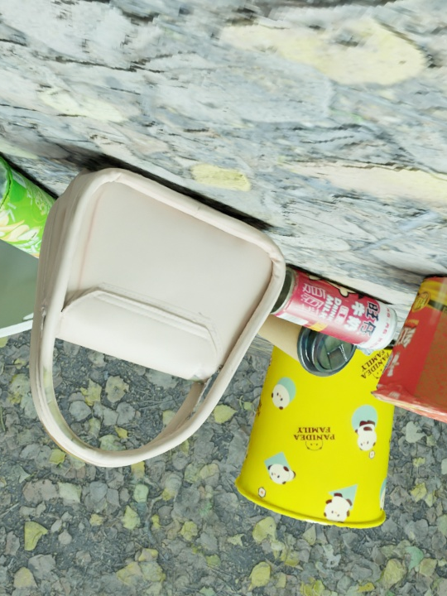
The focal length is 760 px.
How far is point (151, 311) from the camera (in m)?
0.584
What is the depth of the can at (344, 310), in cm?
80.5
